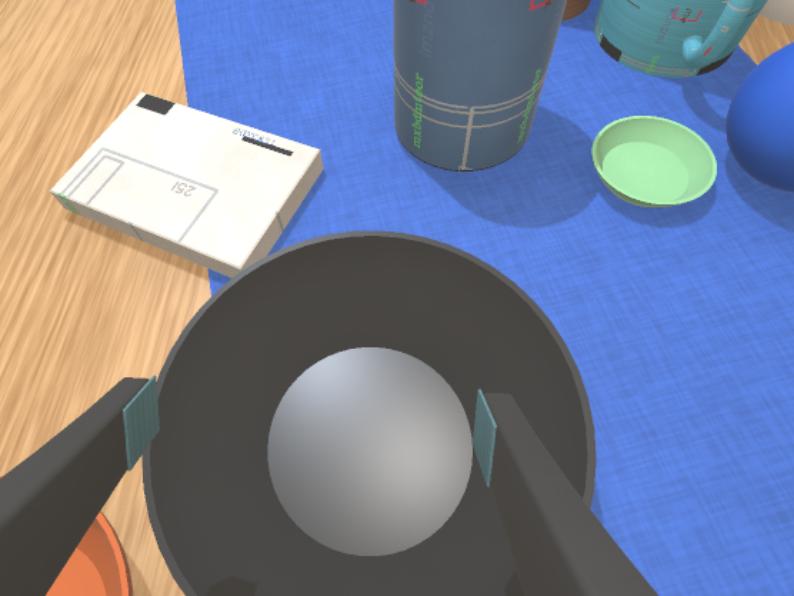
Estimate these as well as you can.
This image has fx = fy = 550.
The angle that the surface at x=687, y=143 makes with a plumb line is 31°.
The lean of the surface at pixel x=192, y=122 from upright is 90°.
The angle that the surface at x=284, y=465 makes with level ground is 0°.
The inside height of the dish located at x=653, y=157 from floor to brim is 0.4 inches.
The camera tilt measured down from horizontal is 62°.
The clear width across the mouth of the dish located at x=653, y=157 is 2.1 inches.
